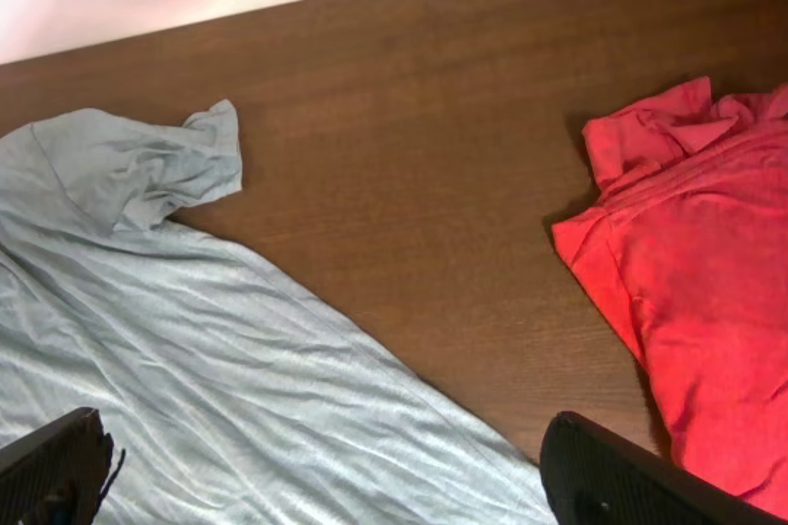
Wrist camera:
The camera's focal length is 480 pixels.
Compute the distance along the gripper's forward axis from the finger tips to the red T-shirt at (693, 292). Measure in centimetres. Number only. -> 23.5
Is the tool tip left of the red T-shirt at (693, 292)? -> yes
